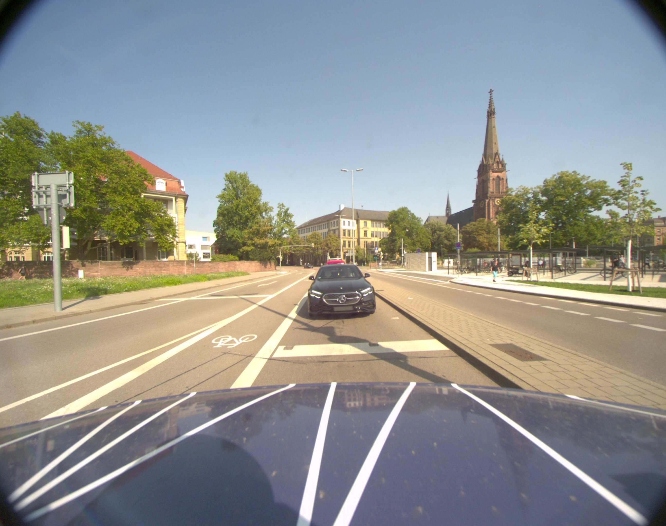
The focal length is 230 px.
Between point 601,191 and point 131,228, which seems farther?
point 601,191

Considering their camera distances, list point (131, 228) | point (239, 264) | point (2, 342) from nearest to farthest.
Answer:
point (2, 342) → point (131, 228) → point (239, 264)

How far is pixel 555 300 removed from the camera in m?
9.17

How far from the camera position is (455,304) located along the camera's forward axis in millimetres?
8368

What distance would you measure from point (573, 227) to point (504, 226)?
12.3 m

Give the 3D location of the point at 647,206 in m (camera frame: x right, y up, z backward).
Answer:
(13.72, 2.60, -10.26)

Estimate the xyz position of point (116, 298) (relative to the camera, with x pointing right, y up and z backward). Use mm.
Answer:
(-11507, -1745, -12348)

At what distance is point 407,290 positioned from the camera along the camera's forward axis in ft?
40.5

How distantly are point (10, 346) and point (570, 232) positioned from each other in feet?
232

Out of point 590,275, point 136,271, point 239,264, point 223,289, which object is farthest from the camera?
point 239,264

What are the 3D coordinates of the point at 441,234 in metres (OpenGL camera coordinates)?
(36.48, 10.63, -79.73)

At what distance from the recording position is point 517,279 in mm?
20359

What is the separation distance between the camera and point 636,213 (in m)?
10.3

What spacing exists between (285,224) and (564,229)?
59.1m

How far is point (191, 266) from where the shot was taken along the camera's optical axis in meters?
36.2

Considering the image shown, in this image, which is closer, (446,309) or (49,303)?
(446,309)

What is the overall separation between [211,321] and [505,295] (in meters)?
12.3

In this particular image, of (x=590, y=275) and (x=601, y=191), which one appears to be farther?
(x=601, y=191)

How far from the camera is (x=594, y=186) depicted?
45285 millimetres

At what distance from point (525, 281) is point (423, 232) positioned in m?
64.6

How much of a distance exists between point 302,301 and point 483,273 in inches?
986

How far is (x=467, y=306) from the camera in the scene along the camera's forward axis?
8010 millimetres

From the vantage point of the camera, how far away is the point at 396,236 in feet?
260
